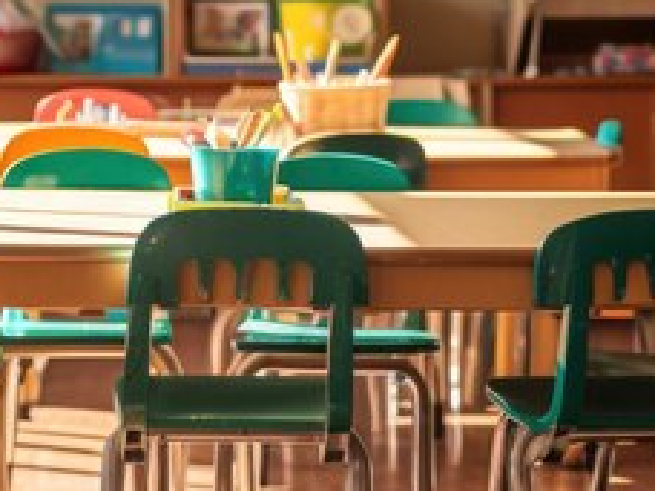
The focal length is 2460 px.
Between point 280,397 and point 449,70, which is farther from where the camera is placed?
point 449,70

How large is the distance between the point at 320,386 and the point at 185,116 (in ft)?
9.78

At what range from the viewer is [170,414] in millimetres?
4083

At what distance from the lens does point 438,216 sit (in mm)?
4605

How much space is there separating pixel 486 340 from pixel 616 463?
847 millimetres

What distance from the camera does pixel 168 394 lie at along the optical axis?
418cm

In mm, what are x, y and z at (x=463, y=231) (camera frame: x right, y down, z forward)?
(242, -26, 4377)

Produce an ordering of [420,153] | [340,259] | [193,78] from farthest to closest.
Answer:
[193,78] > [420,153] > [340,259]

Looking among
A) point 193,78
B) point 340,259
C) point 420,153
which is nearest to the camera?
point 340,259

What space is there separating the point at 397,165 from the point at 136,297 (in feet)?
6.55

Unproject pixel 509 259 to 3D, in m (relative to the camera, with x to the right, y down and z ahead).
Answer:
(0.31, 0.02, 4.16)

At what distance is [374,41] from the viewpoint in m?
8.79

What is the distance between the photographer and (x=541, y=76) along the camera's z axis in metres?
8.77

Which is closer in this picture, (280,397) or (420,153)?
(280,397)

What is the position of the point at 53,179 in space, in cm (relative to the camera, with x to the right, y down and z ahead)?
(-60, -14, 537)

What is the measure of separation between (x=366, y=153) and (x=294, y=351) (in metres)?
1.04

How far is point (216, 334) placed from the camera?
17.8ft

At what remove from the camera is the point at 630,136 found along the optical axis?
883 centimetres

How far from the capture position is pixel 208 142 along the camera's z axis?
4674 millimetres

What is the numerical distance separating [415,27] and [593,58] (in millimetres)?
659

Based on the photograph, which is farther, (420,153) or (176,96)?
(176,96)

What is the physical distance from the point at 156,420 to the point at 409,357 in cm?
121

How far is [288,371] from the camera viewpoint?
5644 millimetres
